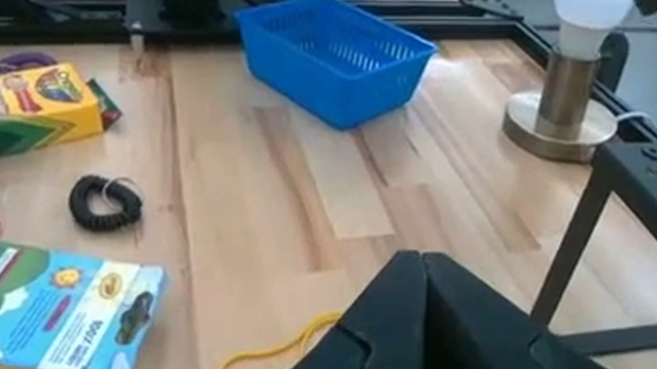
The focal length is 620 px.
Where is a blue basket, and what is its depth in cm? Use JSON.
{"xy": [303, 65], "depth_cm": 50.5}
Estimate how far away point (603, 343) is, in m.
0.356
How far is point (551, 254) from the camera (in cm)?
41.8
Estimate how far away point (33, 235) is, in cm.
37.1
